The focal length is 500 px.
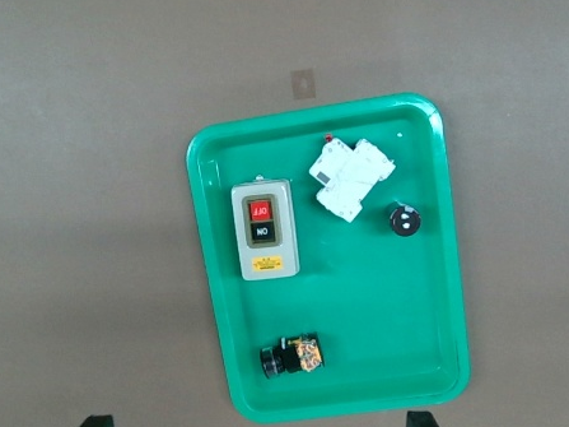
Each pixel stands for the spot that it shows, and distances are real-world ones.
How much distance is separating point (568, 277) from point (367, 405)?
10.24 inches

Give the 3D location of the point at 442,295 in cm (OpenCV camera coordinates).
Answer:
(16.8, 8.7, 51.8)

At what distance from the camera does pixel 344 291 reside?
0.543 meters

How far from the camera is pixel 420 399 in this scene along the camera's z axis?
1.738ft

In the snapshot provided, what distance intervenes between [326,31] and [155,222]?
0.898ft

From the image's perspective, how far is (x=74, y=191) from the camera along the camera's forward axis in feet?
1.826

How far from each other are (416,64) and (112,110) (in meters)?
0.326

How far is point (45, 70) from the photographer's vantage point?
1.780 feet

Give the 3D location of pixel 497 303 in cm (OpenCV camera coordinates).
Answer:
(23.4, 9.9, 53.2)

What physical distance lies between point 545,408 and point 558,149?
29.0 centimetres

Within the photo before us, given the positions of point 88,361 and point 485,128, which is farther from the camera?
point 88,361

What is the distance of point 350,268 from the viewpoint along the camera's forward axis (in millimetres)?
539

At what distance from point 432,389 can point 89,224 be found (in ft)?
1.391

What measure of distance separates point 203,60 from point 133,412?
415 millimetres

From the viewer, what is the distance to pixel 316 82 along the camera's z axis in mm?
519

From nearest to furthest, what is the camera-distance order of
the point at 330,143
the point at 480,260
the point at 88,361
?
the point at 330,143 < the point at 480,260 < the point at 88,361

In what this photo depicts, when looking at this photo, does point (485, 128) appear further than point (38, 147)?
No

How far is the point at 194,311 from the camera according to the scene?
0.562m

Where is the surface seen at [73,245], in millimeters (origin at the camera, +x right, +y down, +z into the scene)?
(-241, 37, 564)

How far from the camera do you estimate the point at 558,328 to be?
1.737ft

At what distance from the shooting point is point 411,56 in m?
0.508

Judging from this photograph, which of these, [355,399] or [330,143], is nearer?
[330,143]

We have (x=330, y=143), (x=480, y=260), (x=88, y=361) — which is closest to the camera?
(x=330, y=143)
